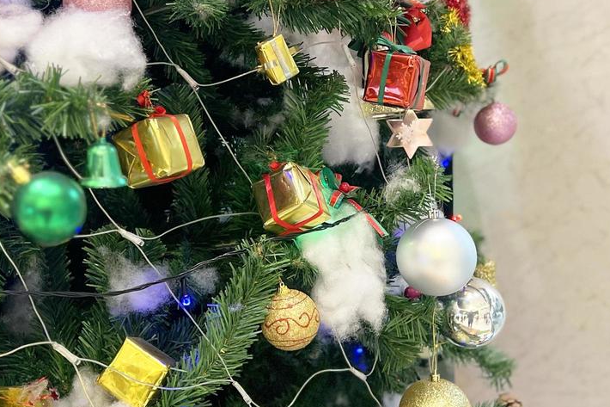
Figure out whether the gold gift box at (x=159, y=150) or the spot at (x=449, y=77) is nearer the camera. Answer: the gold gift box at (x=159, y=150)
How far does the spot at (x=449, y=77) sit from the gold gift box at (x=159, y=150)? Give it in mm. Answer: around 288 mm
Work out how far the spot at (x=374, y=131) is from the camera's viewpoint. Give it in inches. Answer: around 33.1 in
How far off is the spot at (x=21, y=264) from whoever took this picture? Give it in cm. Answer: around 73.2 cm
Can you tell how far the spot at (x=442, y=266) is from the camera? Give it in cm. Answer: around 75.3 cm
